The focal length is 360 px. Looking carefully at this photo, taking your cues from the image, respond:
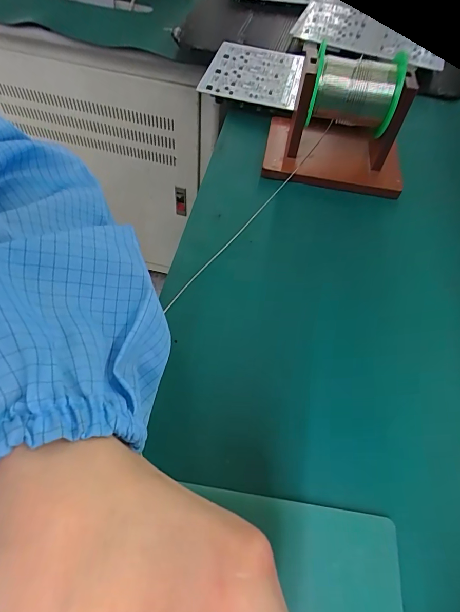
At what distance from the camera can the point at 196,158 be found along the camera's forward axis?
75.4 cm

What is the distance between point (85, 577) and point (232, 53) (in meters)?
0.525

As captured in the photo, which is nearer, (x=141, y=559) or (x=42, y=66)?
(x=141, y=559)

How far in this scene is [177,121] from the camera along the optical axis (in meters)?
0.689

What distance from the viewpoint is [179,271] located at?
298mm

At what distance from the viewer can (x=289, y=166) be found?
367mm

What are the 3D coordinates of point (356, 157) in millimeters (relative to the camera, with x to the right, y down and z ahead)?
(132, -155, 379)

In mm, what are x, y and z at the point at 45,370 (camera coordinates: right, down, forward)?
(-58, 20, 115)

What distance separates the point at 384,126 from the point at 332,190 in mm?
68

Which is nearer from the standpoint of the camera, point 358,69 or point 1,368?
point 1,368

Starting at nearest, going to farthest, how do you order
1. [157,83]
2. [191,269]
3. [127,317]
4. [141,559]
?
1. [141,559]
2. [127,317]
3. [191,269]
4. [157,83]

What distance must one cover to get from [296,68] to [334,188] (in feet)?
0.602

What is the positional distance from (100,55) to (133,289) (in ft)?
2.058

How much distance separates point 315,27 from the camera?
480mm

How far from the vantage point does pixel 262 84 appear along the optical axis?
426mm

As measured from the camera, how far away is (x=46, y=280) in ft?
0.476

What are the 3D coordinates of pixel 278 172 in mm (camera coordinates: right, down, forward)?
(47, -130, 356)

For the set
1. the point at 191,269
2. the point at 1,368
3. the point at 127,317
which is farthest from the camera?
the point at 191,269

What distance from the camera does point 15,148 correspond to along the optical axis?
213 millimetres

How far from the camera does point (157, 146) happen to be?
0.755 meters

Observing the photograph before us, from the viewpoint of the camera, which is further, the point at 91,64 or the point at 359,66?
the point at 91,64

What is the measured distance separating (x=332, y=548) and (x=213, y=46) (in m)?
0.542

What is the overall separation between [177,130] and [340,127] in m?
0.437
